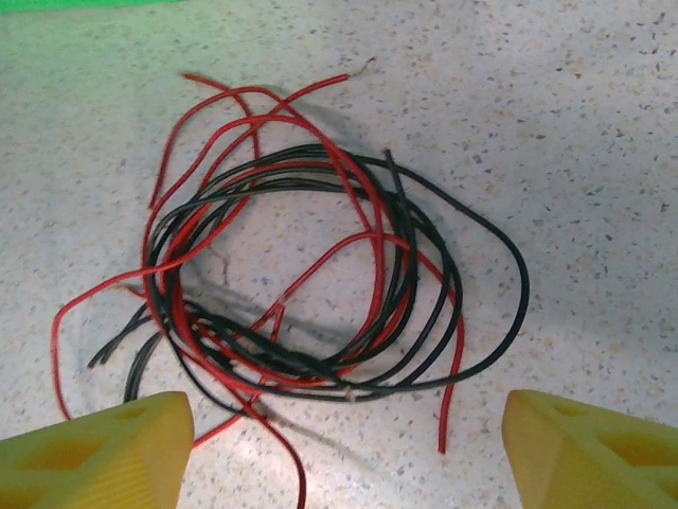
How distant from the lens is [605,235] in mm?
171

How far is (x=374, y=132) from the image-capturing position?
21.3 cm

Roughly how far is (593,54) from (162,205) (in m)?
0.234

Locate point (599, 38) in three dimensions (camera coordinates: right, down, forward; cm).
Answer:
(11.4, -9.7, 18.1)

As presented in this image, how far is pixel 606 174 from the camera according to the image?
174mm

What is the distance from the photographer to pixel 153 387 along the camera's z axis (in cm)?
24.0

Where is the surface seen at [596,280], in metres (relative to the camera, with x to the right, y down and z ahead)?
(0.106, 0.009, 0.170)

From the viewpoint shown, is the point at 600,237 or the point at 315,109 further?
the point at 315,109

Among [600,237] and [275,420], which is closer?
[600,237]

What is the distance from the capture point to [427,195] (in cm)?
19.9

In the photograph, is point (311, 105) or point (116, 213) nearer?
point (311, 105)

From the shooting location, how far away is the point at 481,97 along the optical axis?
0.196 meters

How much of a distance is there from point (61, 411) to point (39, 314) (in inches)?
2.69

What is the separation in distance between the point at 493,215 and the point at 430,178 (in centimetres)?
3.4

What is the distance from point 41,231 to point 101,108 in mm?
96

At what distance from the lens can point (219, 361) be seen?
20.4 cm

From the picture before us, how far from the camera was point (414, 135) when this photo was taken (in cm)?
20.5

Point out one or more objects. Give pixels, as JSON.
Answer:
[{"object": "cables", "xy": [318, 265]}]
